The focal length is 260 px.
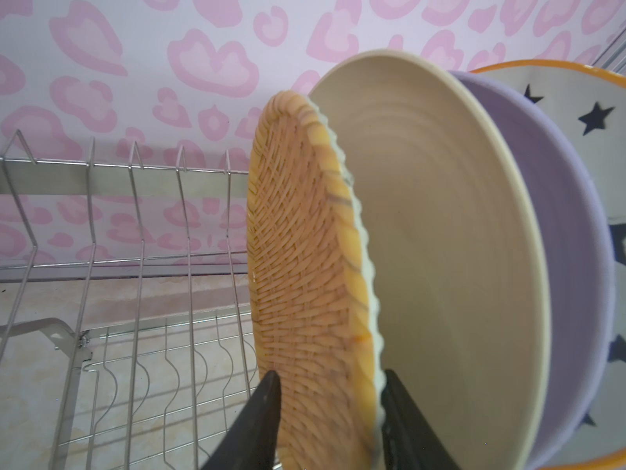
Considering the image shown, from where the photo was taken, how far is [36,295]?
0.455 m

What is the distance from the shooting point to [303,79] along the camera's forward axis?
0.364 m

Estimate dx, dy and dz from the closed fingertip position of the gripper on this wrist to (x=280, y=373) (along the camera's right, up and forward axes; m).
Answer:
(-0.022, -0.018, 0.047)

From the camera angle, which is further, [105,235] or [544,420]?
[105,235]

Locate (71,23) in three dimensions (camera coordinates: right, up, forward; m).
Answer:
(-0.244, 0.201, 0.282)

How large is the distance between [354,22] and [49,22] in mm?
322

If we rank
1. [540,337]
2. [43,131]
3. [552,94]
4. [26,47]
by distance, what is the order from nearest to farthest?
[540,337], [552,94], [26,47], [43,131]

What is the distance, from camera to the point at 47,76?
30.8 cm

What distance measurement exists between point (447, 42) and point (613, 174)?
0.350 m

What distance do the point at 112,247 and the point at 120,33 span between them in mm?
345

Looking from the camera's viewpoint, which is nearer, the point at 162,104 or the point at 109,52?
the point at 109,52

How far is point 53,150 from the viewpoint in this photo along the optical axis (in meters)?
0.364

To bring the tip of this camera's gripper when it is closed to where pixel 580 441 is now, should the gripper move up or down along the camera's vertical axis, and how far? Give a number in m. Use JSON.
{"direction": "down", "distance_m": 0.030}

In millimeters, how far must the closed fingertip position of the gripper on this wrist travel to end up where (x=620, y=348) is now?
123

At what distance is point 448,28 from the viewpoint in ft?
1.151

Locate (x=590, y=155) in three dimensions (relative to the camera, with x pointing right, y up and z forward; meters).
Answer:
(0.129, 0.034, 0.114)

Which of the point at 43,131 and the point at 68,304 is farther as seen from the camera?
the point at 68,304

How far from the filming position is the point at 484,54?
1.263 ft

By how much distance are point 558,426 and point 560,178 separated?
7.2cm

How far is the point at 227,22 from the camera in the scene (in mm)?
305

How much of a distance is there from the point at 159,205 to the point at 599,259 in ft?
1.713

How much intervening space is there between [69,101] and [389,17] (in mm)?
401

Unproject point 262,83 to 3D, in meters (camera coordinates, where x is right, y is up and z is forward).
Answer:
(-0.066, 0.189, 0.357)

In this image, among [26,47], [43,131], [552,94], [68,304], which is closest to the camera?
[552,94]

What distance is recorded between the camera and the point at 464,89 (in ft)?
0.249

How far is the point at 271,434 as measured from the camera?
0.081 m

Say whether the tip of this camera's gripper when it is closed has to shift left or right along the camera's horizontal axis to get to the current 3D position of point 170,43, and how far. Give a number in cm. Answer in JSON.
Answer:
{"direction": "left", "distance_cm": 16.5}
